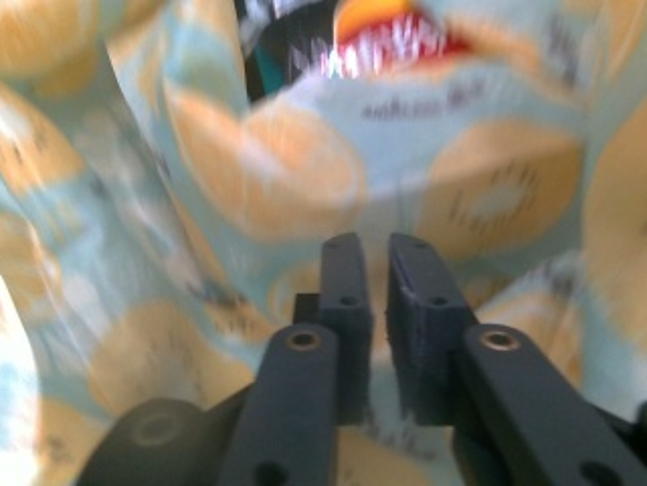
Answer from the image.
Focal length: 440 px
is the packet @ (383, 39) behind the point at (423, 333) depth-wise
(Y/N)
Y
